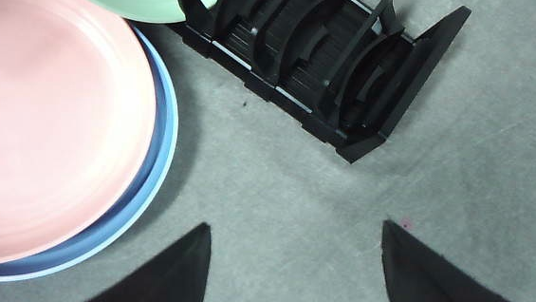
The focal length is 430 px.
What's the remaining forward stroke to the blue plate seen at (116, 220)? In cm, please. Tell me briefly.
The blue plate seen at (116, 220): 14.0cm.
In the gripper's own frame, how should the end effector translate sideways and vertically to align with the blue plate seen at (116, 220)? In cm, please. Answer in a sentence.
It's 11.9cm left and 8.4cm down.
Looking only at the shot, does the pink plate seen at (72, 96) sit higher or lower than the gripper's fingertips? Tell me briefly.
The pink plate seen at (72, 96) is higher in the shot.
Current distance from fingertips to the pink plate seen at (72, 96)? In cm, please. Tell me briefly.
Approximately 25.8cm.
